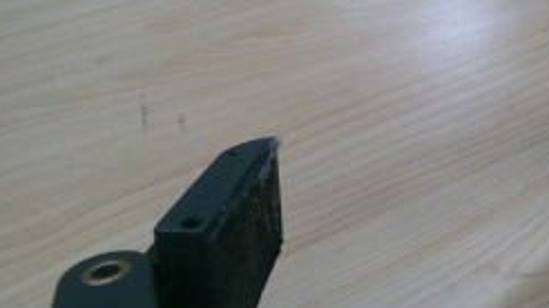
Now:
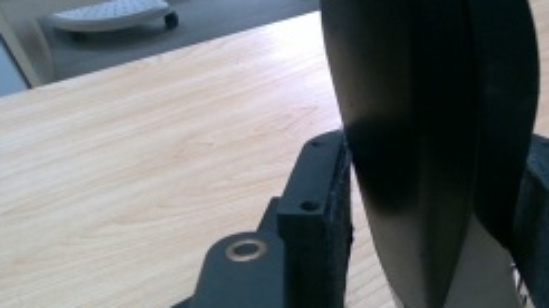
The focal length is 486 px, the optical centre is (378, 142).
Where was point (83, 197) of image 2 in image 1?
[218, 15]
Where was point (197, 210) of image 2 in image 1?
[334, 27]
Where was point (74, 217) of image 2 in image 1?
[213, 31]
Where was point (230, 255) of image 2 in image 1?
on the gripper
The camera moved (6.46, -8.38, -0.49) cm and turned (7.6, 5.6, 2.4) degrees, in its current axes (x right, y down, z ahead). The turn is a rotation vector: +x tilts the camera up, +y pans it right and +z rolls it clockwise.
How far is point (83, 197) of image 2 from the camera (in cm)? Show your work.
Match in image 1: (218, 15)
Lens distortion: small
Corrected for the turn = (218, 15) rotated by (-7.6, -5.6, -2.4) degrees = (164, 86)
Parallax in y = 86 - 197 = -111 px
Pixels from centre = 86 - 142 = -56 px
Depth = (focal length * move down - pixels from centre * move ahead) / parallax = (486 * (-8.38) - (-56) * (-0.49)) / (-111) = (-4072.68 - 27.44) / (-111) = -4100.12 / (-111) = 36.9 cm
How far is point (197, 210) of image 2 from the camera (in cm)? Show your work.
Match in image 1: (334, 27)
Lens distortion: small
Corrected for the turn = (334, 27) rotated by (-7.6, -5.6, -2.4) degrees = (284, 95)
Parallax in y = 95 - 210 = -115 px
Pixels from centre = 95 - 142 = -47 px
Depth = (focal length * move down - pixels from centre * move ahead) / parallax = (486 * (-8.38) - (-47) * (-0.49)) / (-115) = (-4072.68 - 23.03) / (-115) = -4095.71 / (-115) = 35.6 cm
